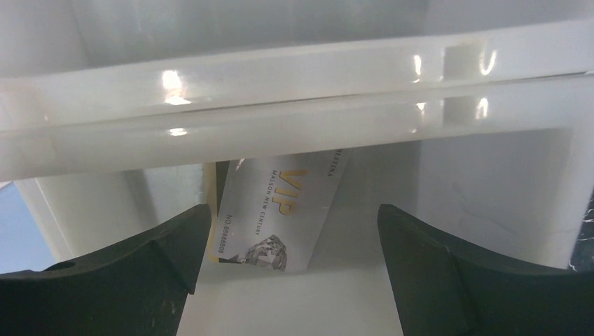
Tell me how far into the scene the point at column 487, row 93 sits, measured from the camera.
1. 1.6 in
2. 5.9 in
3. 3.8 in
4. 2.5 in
4
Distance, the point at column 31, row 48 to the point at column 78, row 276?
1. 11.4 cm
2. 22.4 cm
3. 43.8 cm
1
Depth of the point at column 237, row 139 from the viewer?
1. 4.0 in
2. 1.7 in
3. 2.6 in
3
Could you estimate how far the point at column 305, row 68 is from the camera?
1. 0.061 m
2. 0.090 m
1
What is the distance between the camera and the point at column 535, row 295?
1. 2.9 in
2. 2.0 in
2
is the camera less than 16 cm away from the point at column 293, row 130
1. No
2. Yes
2
